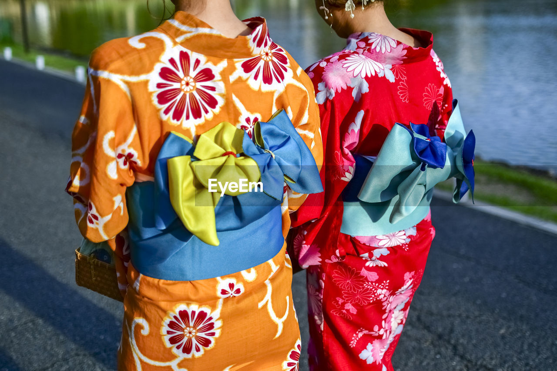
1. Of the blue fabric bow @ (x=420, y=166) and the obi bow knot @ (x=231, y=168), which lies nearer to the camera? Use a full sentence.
Of the blue fabric bow @ (x=420, y=166) and the obi bow knot @ (x=231, y=168), nearest the camera position is the obi bow knot.
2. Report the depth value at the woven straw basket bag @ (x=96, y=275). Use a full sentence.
The woven straw basket bag @ (x=96, y=275) appears at a camera distance of 1.65m.
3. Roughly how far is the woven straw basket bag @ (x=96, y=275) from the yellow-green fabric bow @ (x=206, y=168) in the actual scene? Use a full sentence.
distance from the woven straw basket bag @ (x=96, y=275) to the yellow-green fabric bow @ (x=206, y=168) is roughly 0.42m
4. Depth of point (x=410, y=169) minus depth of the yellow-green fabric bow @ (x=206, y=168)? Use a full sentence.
How much farther point (x=410, y=169) is than the yellow-green fabric bow @ (x=206, y=168) from the camera: 0.31m.
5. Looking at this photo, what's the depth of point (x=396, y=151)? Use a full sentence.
From the viewpoint of this photo, point (x=396, y=151) is 1.67m away.
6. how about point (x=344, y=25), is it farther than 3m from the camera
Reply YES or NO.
NO
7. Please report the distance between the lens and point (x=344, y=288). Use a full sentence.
The depth of point (x=344, y=288) is 1.83m.
